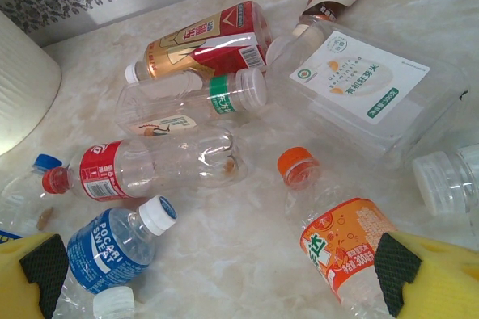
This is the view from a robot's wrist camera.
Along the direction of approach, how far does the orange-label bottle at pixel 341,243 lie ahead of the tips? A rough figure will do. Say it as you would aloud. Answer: Seven centimetres
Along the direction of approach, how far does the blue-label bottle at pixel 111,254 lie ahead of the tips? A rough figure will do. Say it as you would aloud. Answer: Twelve centimetres
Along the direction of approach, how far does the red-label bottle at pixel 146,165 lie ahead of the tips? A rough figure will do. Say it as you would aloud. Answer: Eighteen centimetres
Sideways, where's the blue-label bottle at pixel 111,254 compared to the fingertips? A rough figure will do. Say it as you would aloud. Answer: Left: nine centimetres
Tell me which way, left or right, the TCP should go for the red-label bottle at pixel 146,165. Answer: Left
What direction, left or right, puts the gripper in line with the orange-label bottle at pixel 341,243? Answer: Right
